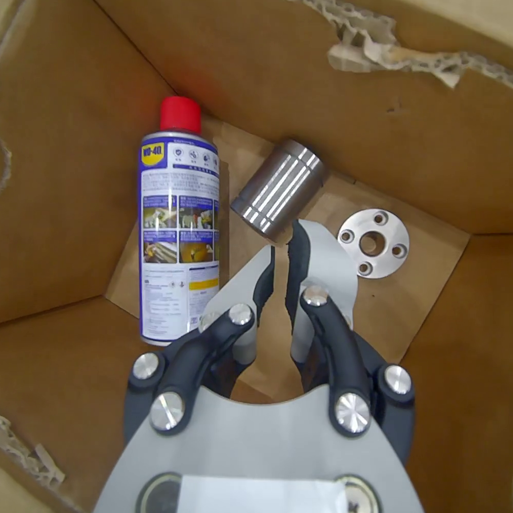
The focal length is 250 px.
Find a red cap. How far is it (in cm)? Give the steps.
Position in the image: (181, 115)
Edge pixels: (160, 111), (200, 116)
Size in the image = √((200 − 160)² + (116 − 111)²) = 40 px
Real size ≈ 3.1 cm
Depth = focal length × real size ÷ size in the image = 250 × 3.1 ÷ 40 = 19.4 cm
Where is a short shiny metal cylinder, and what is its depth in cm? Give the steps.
Position in the image: (280, 193)
Edge pixels: (249, 226), (311, 151)
Size in the image = √((311 − 249)² + (226 − 151)²) = 97 px
Real size ≈ 7.3 cm
Depth = focal length × real size ÷ size in the image = 250 × 7.3 ÷ 97 = 18.8 cm
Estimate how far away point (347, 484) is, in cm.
4.8
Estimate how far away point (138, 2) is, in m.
0.111
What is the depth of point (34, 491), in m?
0.099
